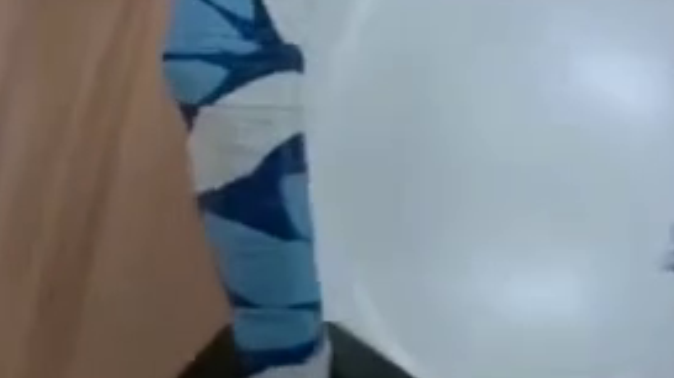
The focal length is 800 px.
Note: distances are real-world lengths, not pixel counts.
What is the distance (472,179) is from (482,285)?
18 millimetres

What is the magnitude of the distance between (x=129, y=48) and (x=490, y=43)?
0.197 feet

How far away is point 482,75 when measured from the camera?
0.140 m

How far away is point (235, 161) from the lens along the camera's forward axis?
77 millimetres

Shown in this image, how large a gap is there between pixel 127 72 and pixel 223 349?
50 millimetres

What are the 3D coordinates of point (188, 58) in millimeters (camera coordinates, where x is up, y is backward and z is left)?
(13, -77, 15)

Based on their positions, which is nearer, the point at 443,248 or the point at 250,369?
the point at 250,369

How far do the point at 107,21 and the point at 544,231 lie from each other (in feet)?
0.269

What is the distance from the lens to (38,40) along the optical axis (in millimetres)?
115

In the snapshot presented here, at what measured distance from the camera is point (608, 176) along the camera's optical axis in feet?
0.500

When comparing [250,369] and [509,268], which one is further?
[509,268]

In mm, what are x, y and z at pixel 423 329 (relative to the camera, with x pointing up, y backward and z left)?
(-23, -131, -13)

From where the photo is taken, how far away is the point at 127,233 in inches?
4.73

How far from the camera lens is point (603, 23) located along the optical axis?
0.493 ft

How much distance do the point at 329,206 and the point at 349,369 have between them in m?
0.038

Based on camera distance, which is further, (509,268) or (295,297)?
(509,268)

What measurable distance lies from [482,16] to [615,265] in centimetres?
5.1

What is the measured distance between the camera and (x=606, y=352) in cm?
14.9

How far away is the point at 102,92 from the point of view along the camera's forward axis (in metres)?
0.120

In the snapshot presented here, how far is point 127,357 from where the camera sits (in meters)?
0.119

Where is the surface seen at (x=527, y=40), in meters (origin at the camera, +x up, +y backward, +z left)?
(0.025, -0.143, -0.031)
